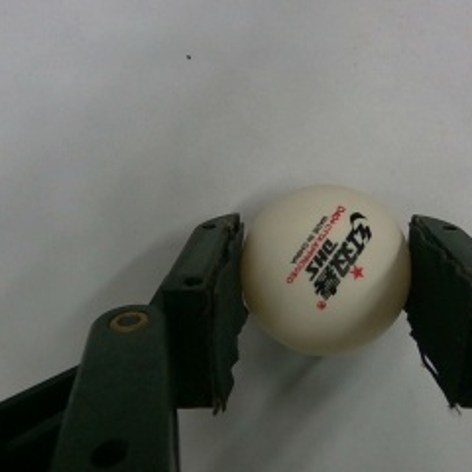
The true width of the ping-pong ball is 0.032 meters.
